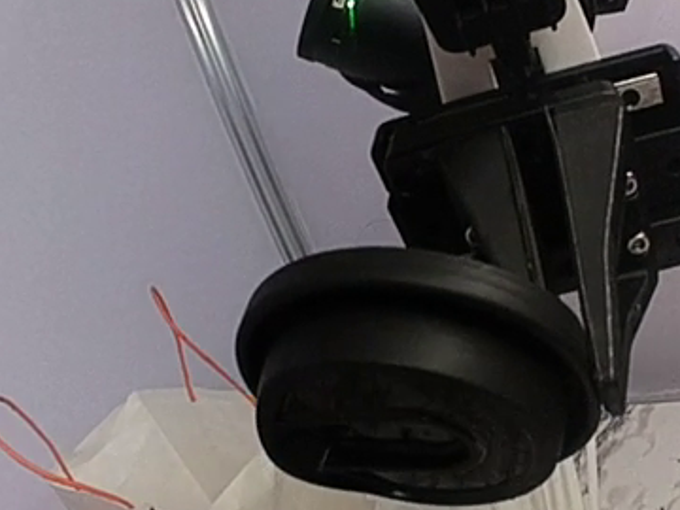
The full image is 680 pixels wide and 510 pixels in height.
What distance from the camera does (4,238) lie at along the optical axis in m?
0.64

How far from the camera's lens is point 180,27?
0.84 meters

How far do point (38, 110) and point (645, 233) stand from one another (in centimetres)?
69.2

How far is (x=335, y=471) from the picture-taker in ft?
0.50

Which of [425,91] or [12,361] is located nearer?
[425,91]

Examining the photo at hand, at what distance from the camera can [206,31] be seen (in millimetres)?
849

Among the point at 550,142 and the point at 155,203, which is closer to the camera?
the point at 550,142

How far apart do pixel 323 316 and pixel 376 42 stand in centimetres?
14.7

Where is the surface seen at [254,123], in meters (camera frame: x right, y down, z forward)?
(-0.123, -0.184, 0.887)

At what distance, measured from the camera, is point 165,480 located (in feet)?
1.67

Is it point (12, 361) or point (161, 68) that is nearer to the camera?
point (12, 361)

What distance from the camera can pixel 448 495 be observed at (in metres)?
0.15

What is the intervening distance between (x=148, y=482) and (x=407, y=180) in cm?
41.6

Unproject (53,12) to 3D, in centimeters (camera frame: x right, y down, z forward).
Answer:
(-36.2, -29.2, 70.1)

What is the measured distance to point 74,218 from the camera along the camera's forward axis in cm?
70.1

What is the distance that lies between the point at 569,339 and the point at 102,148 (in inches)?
28.32

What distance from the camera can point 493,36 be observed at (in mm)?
152

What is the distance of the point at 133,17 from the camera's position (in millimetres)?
787

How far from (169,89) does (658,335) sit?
2.278 feet

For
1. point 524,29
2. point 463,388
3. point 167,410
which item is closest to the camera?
point 463,388

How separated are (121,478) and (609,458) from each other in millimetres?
459

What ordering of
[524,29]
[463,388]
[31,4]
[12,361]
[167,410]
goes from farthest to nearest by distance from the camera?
[31,4]
[12,361]
[167,410]
[524,29]
[463,388]

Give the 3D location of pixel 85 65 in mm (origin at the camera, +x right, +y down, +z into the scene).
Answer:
(-321, -230, 731)
